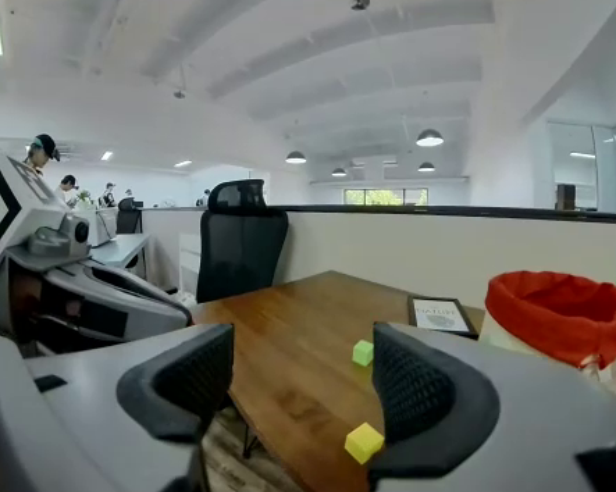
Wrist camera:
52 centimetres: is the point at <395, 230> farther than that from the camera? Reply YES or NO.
YES
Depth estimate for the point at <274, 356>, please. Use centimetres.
38.6 centimetres
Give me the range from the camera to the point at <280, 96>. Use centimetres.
403.0 centimetres
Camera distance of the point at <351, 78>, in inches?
130.9 inches
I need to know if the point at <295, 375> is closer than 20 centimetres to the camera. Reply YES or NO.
NO
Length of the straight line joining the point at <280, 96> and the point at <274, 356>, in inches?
202.5 inches
